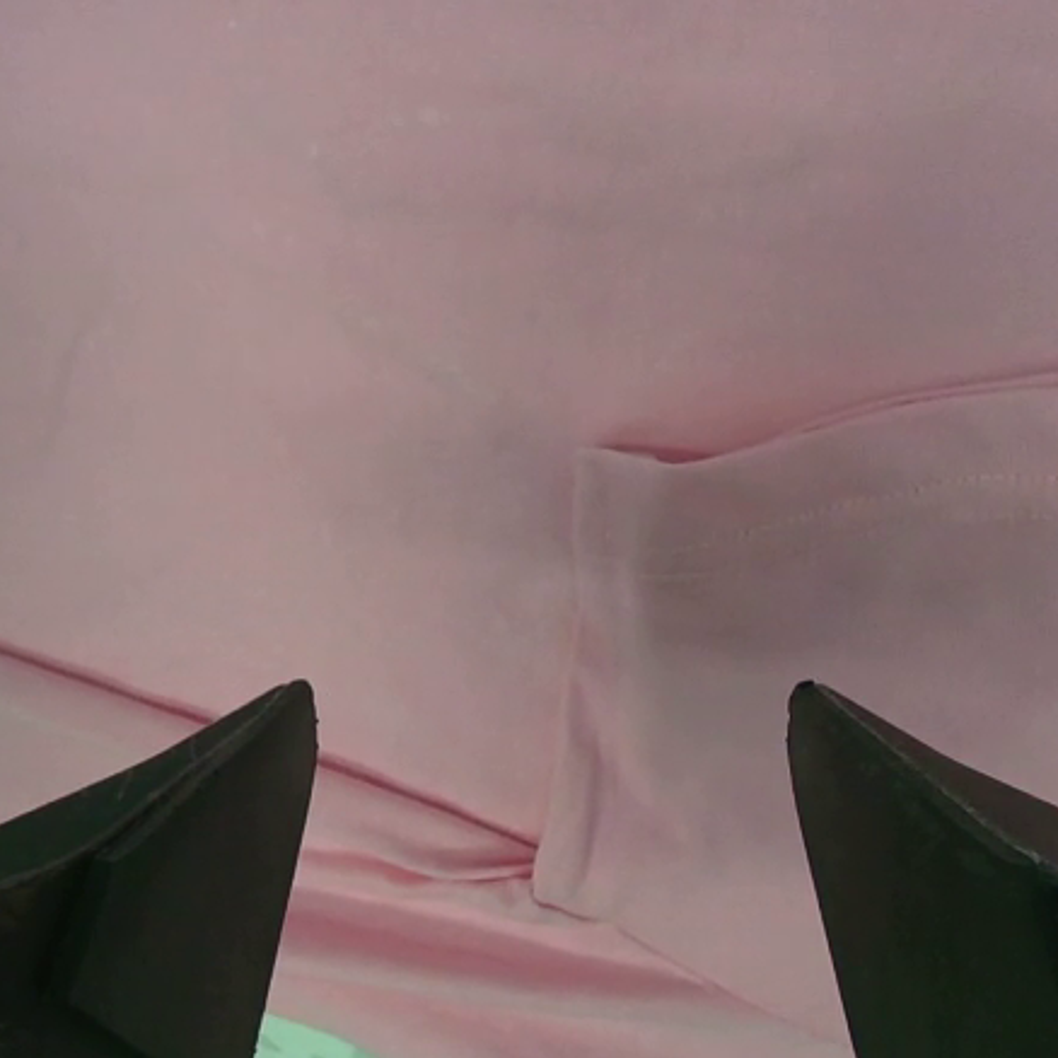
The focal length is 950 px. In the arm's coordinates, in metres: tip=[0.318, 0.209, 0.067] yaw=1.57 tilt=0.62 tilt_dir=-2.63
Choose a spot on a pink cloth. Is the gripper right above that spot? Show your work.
Pink cloth: pixel (218, 344)
Spot straight below the gripper: (642, 593)
Error right in the image ≈ -0.097 m
Error up in the image ≈ 0.049 m
Image right, in the arm's axes = (cos(yaw), sin(yaw)) = (cos(1.57), sin(1.57)) = (0.001, 1.000)
Image up, in the arm's axes = (-sin(yaw), cos(yaw)) = (-1.000, 0.001)
Move = error right * image right + error up * image up = -0.097 * (0.001, 1.000) + 0.049 * (-1.000, 0.001) = (-0.049, -0.097) m
Target = tip + move = (0.318, 0.209) + (-0.049, -0.097) = (0.269, 0.112) m
Length of the move = sqrt((-0.049)^2 + (-0.097)^2) = 0.109 m
Lined up (within 0.02 m)? 0.109 >= 0.02, so no
